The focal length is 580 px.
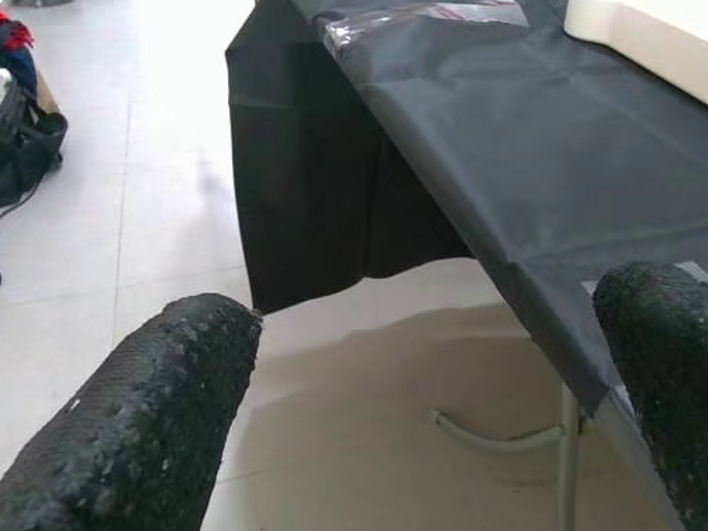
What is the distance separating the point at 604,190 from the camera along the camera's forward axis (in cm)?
26.5

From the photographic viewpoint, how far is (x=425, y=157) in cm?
30.3

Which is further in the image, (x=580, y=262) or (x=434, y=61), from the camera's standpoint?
(x=434, y=61)

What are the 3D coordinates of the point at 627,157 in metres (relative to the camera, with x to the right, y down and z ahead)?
(0.143, -0.056, 0.293)

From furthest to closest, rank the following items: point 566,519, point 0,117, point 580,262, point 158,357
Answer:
point 0,117, point 566,519, point 580,262, point 158,357

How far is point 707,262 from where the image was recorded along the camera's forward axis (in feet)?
0.73

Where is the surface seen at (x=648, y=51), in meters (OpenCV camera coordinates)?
(0.205, -0.149, 0.390)

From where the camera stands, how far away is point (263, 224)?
2.742 feet

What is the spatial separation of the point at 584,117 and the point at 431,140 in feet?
0.32

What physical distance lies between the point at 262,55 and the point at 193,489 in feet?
2.22

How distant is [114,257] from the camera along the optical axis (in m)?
1.46

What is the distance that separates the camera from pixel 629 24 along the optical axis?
15.95 inches

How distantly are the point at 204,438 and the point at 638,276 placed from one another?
7.1cm

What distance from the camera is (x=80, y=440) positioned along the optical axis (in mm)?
63

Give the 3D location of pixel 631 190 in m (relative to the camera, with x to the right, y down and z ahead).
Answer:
(0.131, -0.035, 0.265)

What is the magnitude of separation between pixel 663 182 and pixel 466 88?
0.463ft

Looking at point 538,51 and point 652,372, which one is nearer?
point 652,372

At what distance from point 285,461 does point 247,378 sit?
3.022 feet

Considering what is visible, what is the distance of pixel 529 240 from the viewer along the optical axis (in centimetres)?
23.5

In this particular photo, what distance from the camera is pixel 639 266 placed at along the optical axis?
0.10 meters

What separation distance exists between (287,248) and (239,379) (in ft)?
2.54

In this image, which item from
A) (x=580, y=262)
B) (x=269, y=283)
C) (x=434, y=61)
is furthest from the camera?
(x=269, y=283)

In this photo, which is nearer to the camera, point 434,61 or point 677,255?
point 677,255
